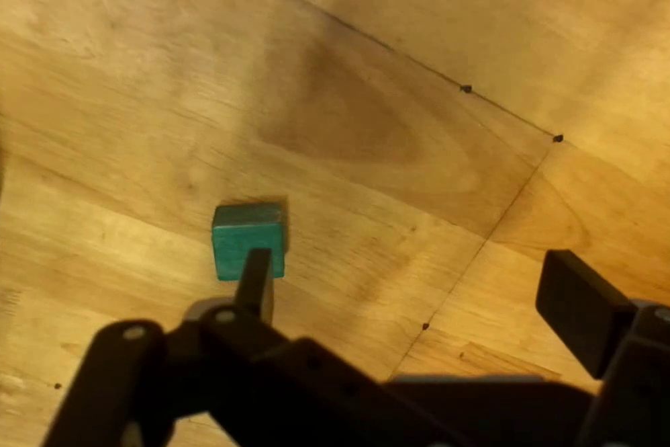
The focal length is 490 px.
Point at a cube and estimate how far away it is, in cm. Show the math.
Position in the image: (231, 247)
Edges: (212, 242), (287, 237)
Span in the image = sqrt((287 - 212)^2 + (242 - 237)^2) = 75 px
True span: about 4.2 cm
Distance from the camera = focal length * true span / span in the image = 490 * 4.2 / 75 = 27.4 cm
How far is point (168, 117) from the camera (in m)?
0.27
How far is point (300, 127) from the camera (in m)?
0.28
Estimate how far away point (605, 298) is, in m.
0.13
